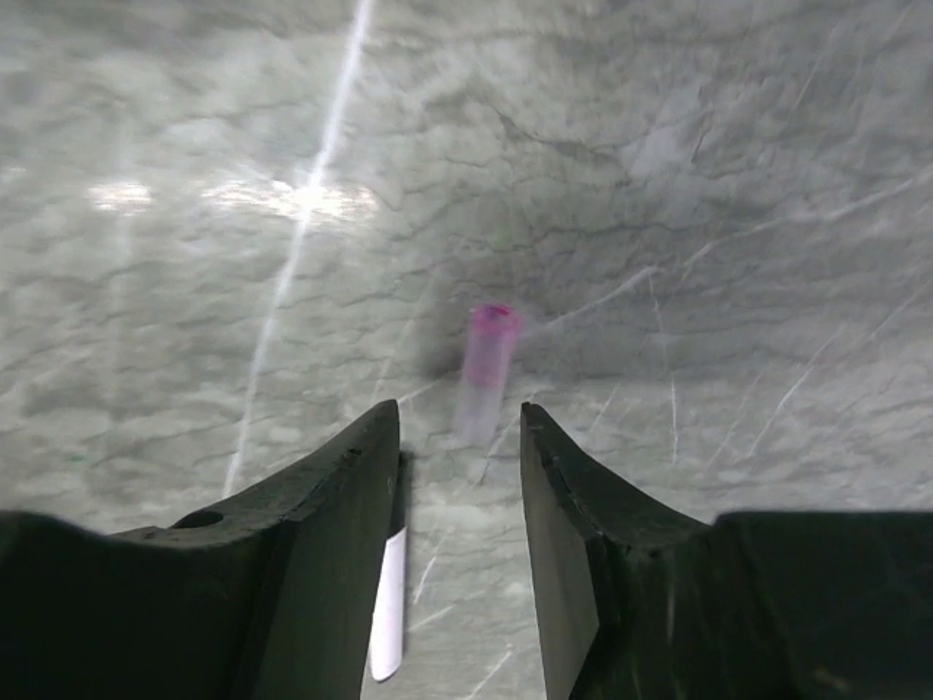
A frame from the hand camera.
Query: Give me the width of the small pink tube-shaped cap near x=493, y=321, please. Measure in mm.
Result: 12 mm
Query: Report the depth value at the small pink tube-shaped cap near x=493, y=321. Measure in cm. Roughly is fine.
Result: 15 cm
